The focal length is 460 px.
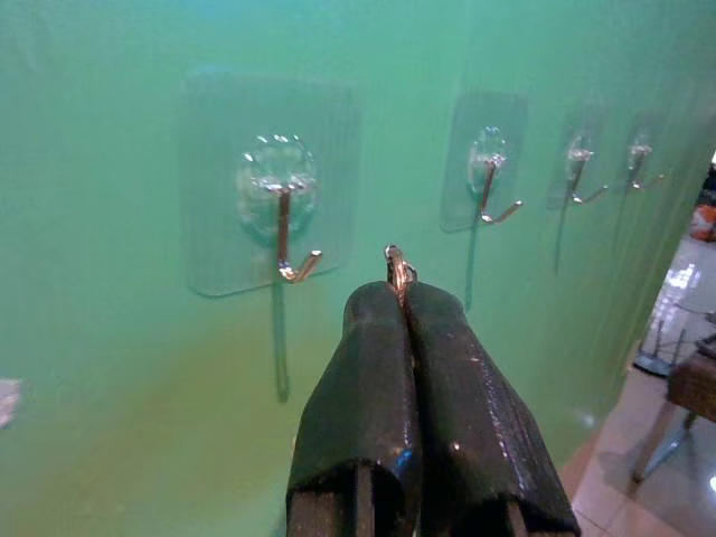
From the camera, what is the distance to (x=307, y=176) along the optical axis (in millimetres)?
148

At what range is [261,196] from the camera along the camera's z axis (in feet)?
0.456

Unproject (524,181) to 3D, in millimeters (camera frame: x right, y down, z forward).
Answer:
(86, -46, 241)

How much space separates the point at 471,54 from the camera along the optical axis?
0.589 ft

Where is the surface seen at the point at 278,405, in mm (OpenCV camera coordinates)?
(-32, 52, 174)

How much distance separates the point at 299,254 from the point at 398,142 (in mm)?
57

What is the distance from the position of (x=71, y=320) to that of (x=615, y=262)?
416mm

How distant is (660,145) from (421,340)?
39.5 centimetres

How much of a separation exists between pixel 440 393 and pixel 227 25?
0.341ft

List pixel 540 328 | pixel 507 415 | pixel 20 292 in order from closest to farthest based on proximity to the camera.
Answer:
pixel 507 415 → pixel 20 292 → pixel 540 328

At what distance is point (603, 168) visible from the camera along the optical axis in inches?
12.02

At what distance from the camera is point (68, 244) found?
0.106m

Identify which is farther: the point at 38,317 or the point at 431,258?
the point at 431,258

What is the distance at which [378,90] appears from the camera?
0.155 meters

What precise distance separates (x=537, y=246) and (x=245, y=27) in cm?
21.8

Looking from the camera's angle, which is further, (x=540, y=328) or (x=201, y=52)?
(x=540, y=328)

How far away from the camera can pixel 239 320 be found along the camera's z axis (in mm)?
150

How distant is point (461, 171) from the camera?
20.2cm

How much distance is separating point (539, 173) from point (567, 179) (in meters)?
0.038

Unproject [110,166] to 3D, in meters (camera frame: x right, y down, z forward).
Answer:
(-0.059, -0.024, 0.107)

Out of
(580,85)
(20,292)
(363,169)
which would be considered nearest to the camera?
(20,292)

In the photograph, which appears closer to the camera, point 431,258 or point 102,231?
point 102,231

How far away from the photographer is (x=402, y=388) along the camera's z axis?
0.063 metres
